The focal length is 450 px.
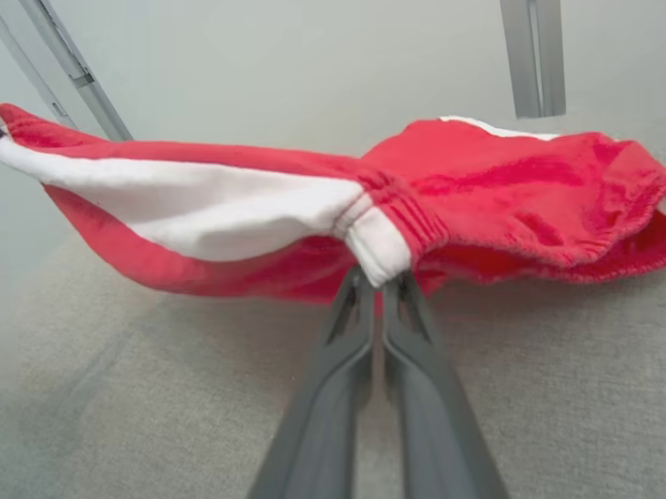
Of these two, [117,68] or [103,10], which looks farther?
[117,68]

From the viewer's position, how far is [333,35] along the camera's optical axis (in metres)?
0.767

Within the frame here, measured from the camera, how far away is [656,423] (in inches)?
6.46

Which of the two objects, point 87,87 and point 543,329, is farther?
point 87,87

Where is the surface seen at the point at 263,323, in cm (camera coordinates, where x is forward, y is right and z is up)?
(29.2, -4.3, -4.7)

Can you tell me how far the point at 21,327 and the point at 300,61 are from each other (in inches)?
24.57

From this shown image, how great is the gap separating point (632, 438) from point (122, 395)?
28.3cm

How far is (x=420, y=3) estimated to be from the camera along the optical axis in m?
0.667

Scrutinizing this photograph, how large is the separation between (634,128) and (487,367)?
24.6cm

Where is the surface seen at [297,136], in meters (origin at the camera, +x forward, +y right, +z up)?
(0.951, -0.072, 0.237)

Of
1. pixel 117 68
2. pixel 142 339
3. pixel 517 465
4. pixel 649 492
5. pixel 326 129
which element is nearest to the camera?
pixel 649 492

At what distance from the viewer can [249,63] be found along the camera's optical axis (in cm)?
88.9

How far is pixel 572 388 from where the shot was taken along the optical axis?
0.187 metres

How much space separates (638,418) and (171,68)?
3.463ft

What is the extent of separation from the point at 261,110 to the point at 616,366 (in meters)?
0.880

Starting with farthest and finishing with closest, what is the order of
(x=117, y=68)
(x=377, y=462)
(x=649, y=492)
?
(x=117, y=68), (x=377, y=462), (x=649, y=492)

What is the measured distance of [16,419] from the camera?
1.084ft

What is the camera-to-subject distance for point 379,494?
0.187 meters

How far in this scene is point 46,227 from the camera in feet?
3.557

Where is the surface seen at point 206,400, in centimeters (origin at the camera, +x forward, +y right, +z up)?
(26.4, -7.1, -8.6)

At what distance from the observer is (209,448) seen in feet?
0.789

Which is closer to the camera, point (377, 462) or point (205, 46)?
point (377, 462)

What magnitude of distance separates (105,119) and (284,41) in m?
0.626
